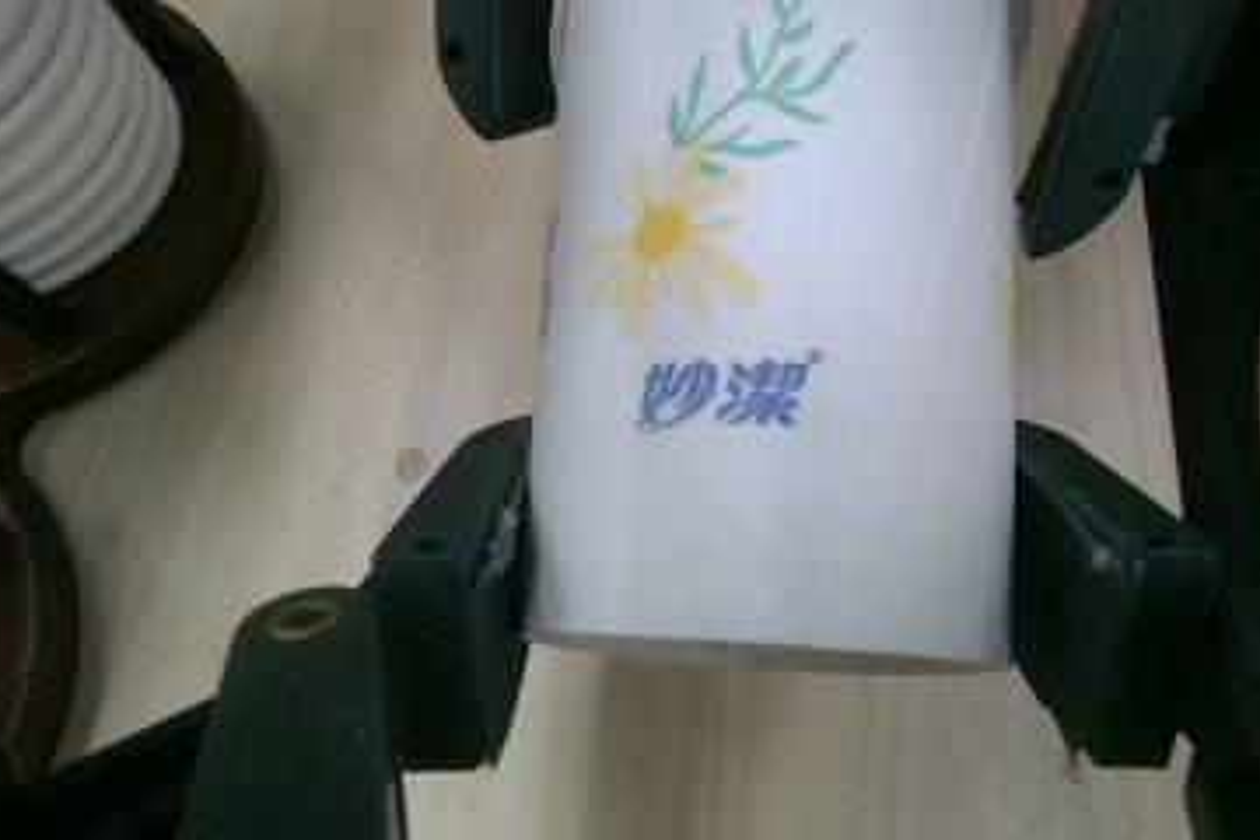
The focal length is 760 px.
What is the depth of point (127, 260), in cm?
14.2
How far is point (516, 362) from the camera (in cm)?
15.3
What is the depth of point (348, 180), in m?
0.166
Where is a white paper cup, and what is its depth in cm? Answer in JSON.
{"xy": [775, 432], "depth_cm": 5.9}
